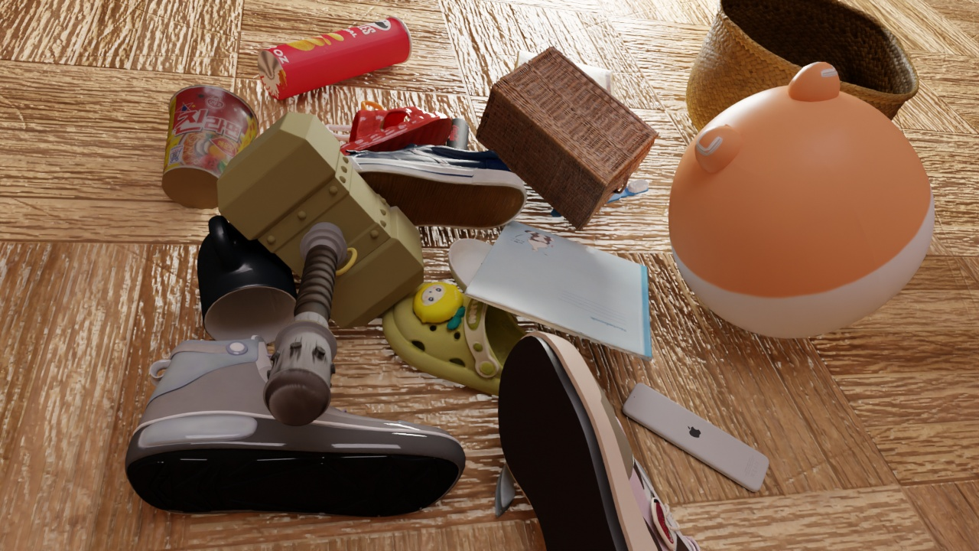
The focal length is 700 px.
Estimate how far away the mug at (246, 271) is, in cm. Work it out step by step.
Opposite edges: (221, 215), (221, 340)
Actual size parallel to the image plane ≈ 11.5 cm
Size in pixels = 340 − 215 = 125 px
Depth = focal length × actual size ÷ size in pixels = 700 × 11.5 ÷ 125 = 64.4 cm
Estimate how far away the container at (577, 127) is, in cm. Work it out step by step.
Opposite edges: (500, 78), (623, 187)
Actual size parallel to the image plane ≈ 20.4 cm
Size in pixels = √((623 − 500)² + (187 − 78)²) = 164 px
Depth = focal length × actual size ÷ size in pixels = 700 × 20.4 ÷ 164 = 87.1 cm
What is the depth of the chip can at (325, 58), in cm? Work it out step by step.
Opposite edges: (260, 77), (409, 31)
Actual size parallel to the image plane ≈ 22.1 cm
Size in pixels = √((409 − 260)² + (77 − 31)²) = 156 px
Depth = focal length × actual size ÷ size in pixels = 700 × 22.1 ÷ 156 = 99.2 cm
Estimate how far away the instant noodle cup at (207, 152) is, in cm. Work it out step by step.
Opposite edges: (209, 85), (209, 208)
Actual size parallel to the image plane ≈ 13.8 cm
Size in pixels = 208 − 85 = 123 px
Depth = focal length × actual size ÷ size in pixels = 700 × 13.8 ÷ 123 = 78.5 cm
